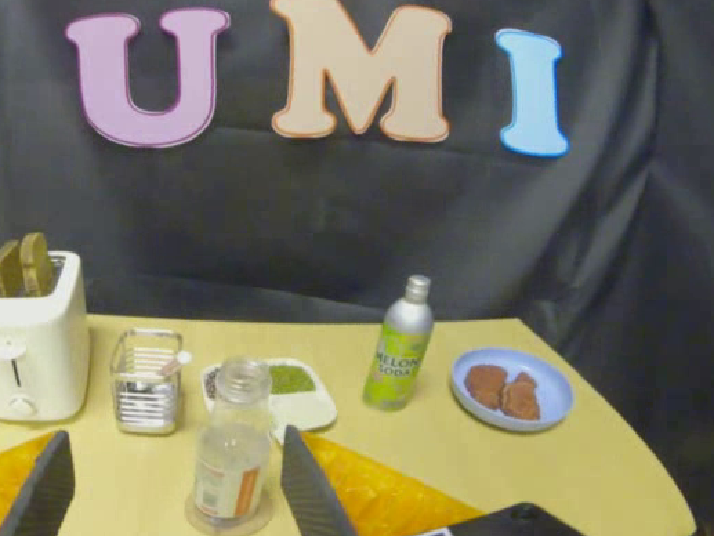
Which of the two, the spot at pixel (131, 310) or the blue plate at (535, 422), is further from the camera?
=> The spot at pixel (131, 310) is more distant.
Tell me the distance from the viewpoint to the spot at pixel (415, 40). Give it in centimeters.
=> Approximately 77.1 cm.
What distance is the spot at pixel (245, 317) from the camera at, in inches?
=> I'd say 33.5 in.
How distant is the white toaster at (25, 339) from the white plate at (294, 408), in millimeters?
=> About 314 mm apart.
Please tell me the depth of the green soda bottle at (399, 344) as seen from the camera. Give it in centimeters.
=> 51.9 cm, roughly.
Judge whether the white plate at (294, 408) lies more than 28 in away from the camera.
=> No.
